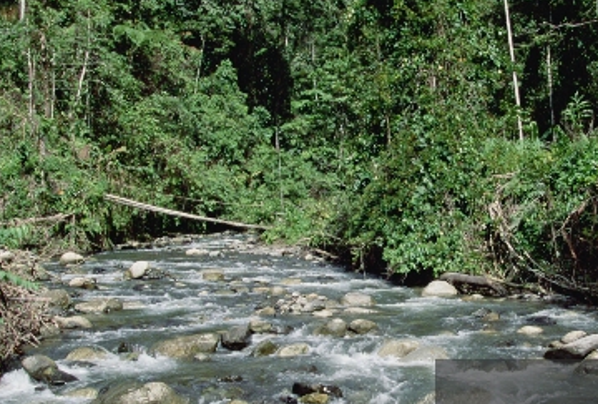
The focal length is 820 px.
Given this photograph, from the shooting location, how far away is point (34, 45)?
730 inches

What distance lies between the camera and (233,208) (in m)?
21.2

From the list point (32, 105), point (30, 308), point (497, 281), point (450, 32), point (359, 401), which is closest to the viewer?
point (359, 401)

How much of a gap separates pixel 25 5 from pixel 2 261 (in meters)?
13.6

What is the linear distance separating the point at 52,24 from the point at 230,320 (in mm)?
11238

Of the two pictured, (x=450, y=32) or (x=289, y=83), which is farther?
(x=289, y=83)

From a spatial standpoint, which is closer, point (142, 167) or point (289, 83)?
point (142, 167)

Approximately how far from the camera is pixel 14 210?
15007 millimetres

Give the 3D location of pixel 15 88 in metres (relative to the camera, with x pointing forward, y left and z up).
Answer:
(18.32, 6.03, 2.38)

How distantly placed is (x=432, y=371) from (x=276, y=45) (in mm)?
25968

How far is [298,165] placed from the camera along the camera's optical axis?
77.8ft

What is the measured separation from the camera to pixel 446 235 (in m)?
12.4

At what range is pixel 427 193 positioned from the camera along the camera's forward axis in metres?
12.7

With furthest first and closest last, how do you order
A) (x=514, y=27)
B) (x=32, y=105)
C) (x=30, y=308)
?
(x=514, y=27)
(x=32, y=105)
(x=30, y=308)

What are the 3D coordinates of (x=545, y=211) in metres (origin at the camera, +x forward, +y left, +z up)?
(11.45, -3.53, -0.15)

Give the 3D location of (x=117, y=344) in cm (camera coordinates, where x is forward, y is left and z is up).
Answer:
(885, 193, -154)

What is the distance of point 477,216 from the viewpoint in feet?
40.8

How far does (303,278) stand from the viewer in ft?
45.3

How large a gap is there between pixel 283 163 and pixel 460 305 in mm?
13796

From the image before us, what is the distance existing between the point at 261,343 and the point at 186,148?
43.0 feet

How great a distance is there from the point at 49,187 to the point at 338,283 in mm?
6618

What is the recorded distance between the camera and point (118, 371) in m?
7.95
